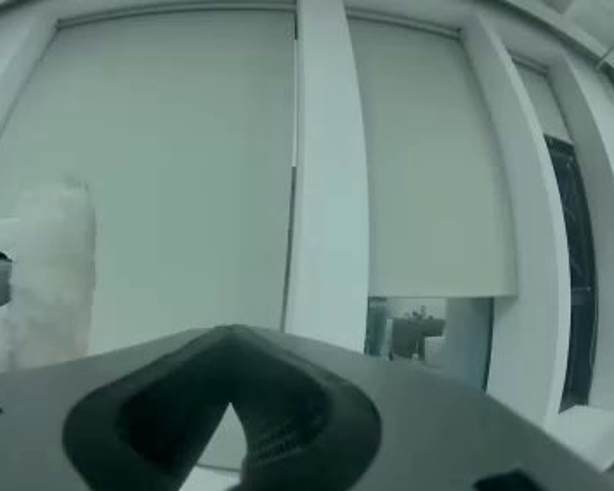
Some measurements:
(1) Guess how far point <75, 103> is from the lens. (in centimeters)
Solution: 78.2 cm
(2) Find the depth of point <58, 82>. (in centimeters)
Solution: 76.8 cm
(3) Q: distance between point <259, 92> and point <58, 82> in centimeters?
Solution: 108.5 cm
